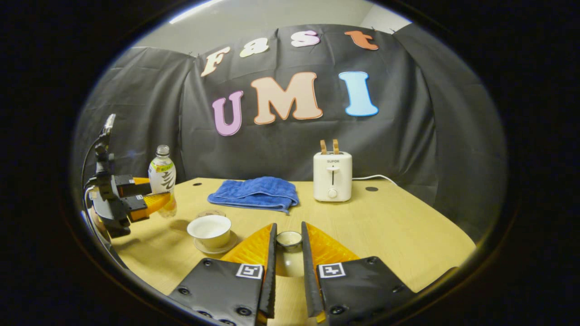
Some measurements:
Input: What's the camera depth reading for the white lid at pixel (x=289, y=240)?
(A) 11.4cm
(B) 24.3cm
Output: (A) 11.4cm
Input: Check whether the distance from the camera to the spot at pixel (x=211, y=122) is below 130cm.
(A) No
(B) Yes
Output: (B) Yes
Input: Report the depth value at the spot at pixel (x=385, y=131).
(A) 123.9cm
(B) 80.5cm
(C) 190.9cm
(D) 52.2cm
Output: (D) 52.2cm
